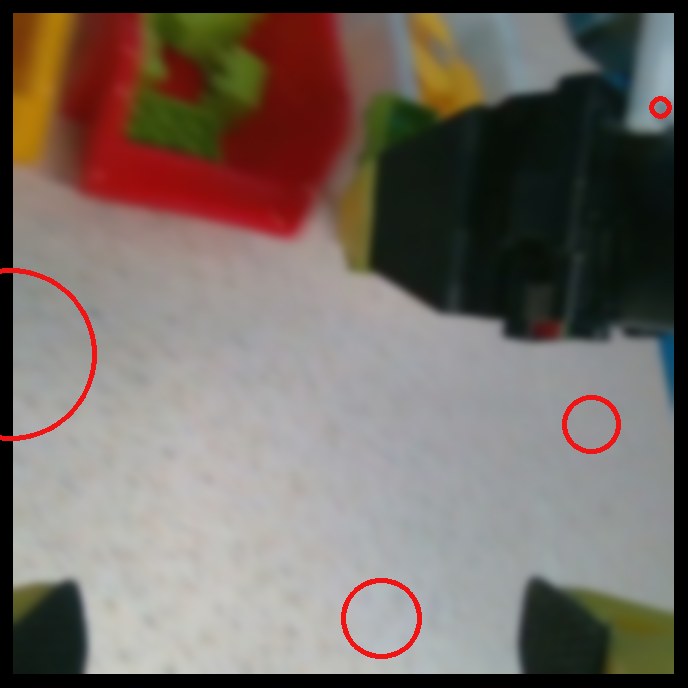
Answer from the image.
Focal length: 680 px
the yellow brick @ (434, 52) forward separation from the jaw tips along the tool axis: 39.3 cm
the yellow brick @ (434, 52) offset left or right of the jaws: right by 7.8 cm
